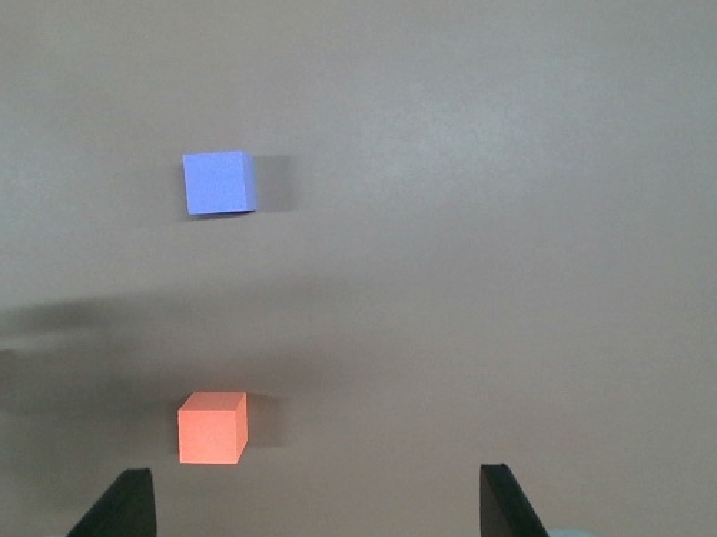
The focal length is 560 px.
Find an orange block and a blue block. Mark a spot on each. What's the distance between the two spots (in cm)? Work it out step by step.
Orange block: pixel (212, 415), depth ~ 59.1 cm
Blue block: pixel (218, 178), depth ~ 55.0 cm
Offset across the image ~ 24.7 cm
Depth offset = 59.1 - 55.0 = 4.1 cm
Distance = sqrt(offset across the image**2 + depth offset**2) = sqrt(24.7**2 + 4.1**2) = 25.0 cm
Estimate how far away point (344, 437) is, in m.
0.654
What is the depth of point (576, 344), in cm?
63.4
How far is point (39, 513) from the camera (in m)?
0.672
